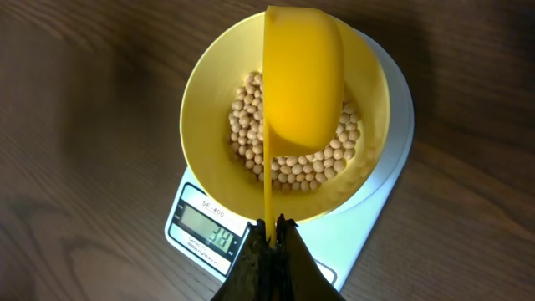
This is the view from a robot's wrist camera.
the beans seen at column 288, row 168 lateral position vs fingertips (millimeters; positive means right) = 15
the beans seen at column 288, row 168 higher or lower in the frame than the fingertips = higher
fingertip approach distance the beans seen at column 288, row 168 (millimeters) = 87
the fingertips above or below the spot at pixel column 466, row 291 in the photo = above
